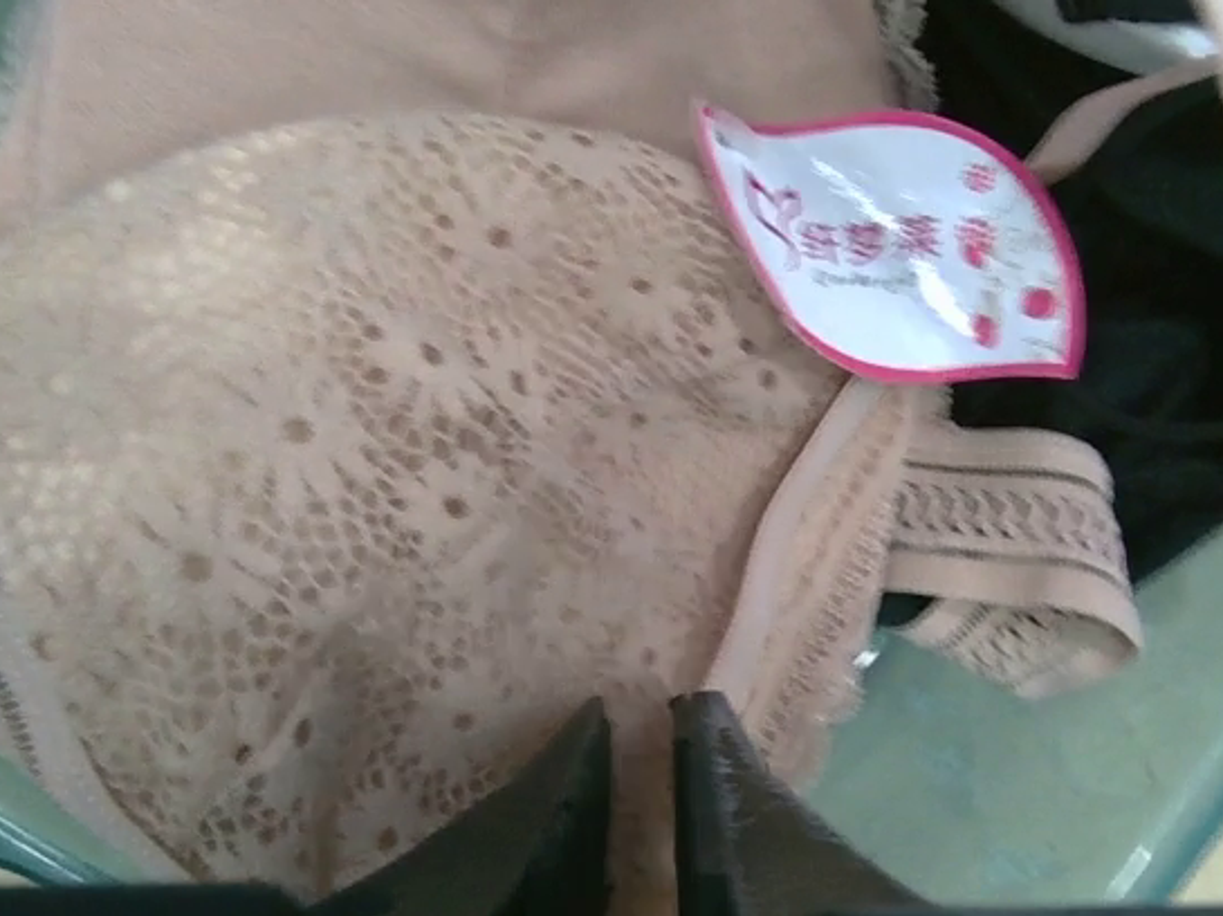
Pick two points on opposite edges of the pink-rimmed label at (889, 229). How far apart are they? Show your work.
Physical span ≈ 4.1 cm
Edge pixels: (884, 380), (893, 111)
Apparent span = √((893 - 884)² + (380 - 111)²) = 269 px
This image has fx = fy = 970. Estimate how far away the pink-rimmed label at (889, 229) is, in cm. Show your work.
Distance from the camera = focal length · physical span / apparent span = 970 · 4.1 / 269 = 14.8 cm
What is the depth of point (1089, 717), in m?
0.253
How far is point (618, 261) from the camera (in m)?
0.137
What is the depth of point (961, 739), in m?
0.246
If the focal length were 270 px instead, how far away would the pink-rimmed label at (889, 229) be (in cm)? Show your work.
Distance from the camera = focal length · physical span / apparent span = 270 · 4.1 / 269 = 4.1 cm
